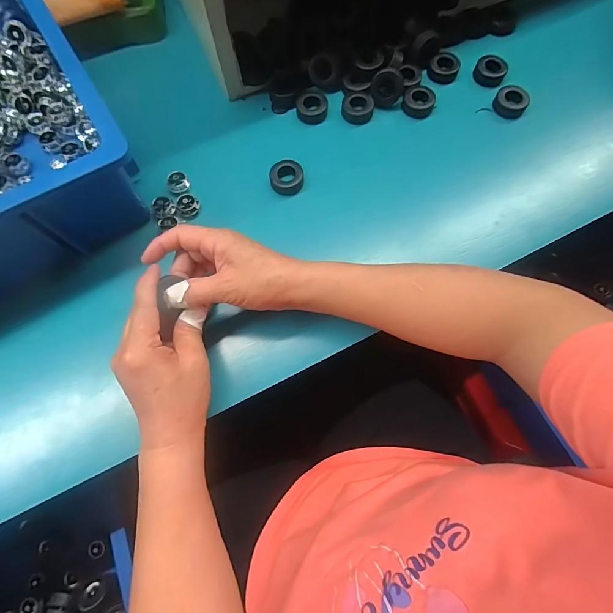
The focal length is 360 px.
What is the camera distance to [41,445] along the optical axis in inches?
13.06

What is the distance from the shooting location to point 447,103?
475 mm

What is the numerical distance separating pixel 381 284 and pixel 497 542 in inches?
7.53

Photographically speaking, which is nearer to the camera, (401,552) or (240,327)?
(401,552)

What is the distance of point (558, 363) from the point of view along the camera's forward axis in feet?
0.849

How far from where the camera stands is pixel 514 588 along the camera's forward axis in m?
0.193

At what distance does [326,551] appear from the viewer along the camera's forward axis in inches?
12.20

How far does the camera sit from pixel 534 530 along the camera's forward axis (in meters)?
0.211

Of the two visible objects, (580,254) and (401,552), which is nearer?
(401,552)

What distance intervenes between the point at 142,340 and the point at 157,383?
0.035 metres

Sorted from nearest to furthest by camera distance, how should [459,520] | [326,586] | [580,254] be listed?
[459,520], [326,586], [580,254]

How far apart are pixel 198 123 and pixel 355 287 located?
1.043 feet

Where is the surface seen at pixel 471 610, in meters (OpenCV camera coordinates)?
(0.090, 0.166, 0.198)

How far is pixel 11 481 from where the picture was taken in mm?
321

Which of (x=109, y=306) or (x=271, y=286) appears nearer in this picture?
(x=271, y=286)

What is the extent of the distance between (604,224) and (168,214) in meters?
0.733

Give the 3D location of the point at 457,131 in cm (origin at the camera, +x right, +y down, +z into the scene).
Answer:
(18.9, -21.8, 45.2)

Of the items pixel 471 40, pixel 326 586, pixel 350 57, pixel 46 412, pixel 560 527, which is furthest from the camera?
pixel 471 40

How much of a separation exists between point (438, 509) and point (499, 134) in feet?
1.445

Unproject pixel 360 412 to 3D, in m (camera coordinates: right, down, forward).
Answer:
(0.080, 0.157, 0.539)

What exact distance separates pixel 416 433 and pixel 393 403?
4.9 cm

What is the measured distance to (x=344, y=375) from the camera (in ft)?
1.818

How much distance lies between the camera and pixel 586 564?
18.0 centimetres
